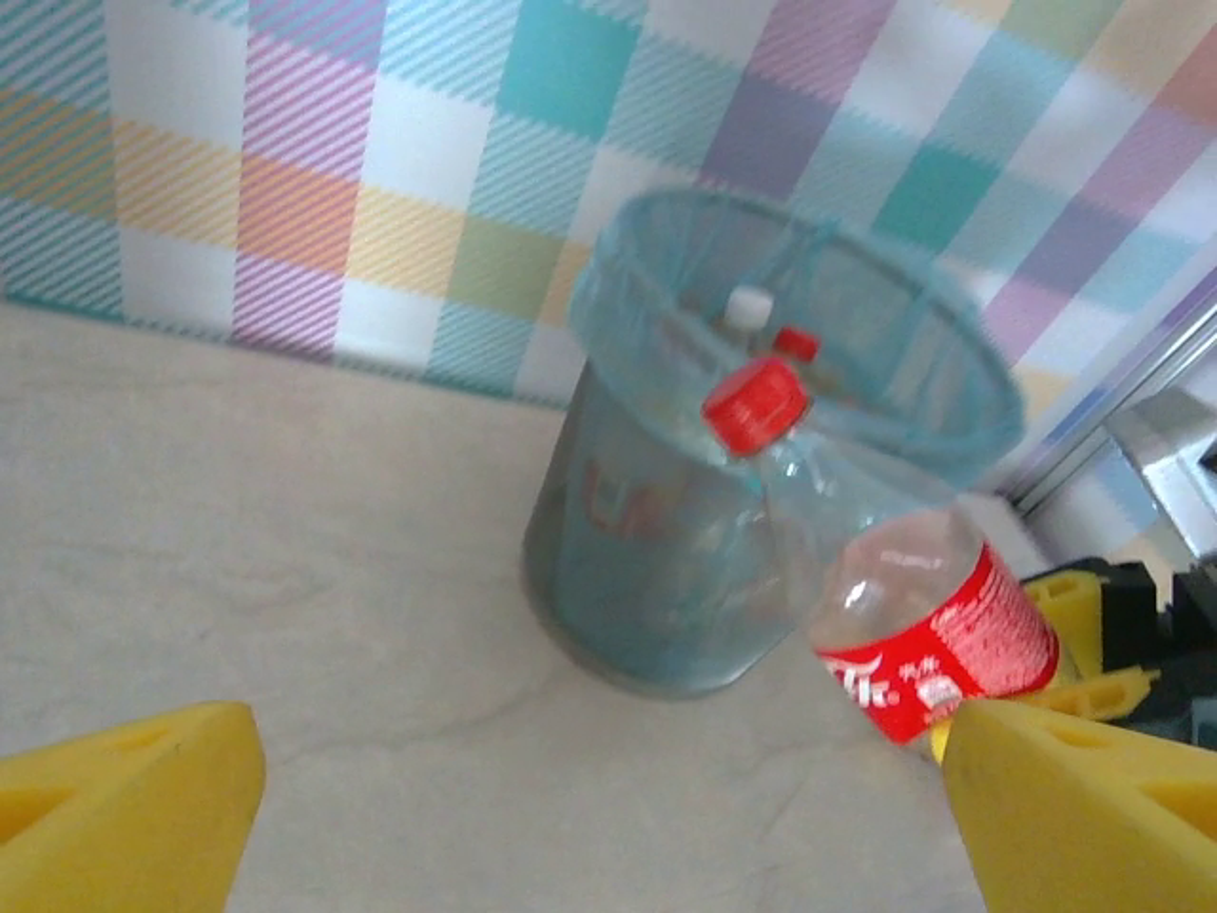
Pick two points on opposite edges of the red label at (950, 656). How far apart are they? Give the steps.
Real span: about 6.1 cm
Edges: (864, 711), (1032, 604)
Span in the image = sqrt((1032 - 864)^2 + (711 - 604)^2) = 199 px
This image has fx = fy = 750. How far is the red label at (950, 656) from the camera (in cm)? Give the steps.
Depth = focal length * real span / span in the image = 750 * 6.1 / 199 = 23.0 cm
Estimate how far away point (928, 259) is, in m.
0.711
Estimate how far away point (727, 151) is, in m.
0.613
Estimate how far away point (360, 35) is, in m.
0.521
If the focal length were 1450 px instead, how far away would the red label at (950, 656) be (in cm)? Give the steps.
Depth = focal length * real span / span in the image = 1450 * 6.1 / 199 = 44.4 cm
